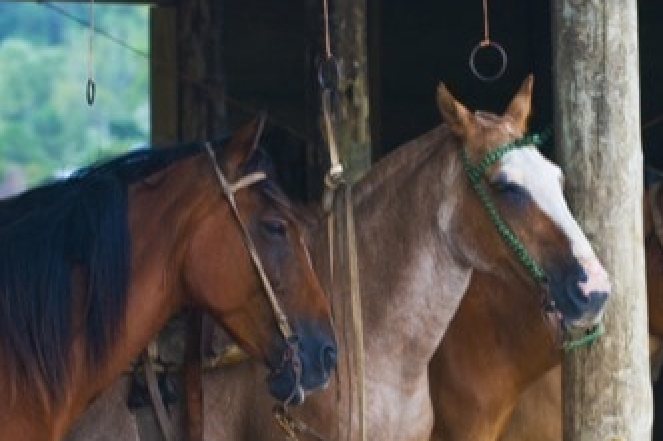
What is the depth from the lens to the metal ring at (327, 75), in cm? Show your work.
Edge pixels: (330, 54), (330, 90)
True size parallel to the image plane ≈ 11.6 cm
Size in the image = 90 - 54 = 36 px
Focal length ≈ 4700 px
Distance from the camera = focal length · true size / size in the image = 4700 · 11.6 / 36 = 1514.4 cm
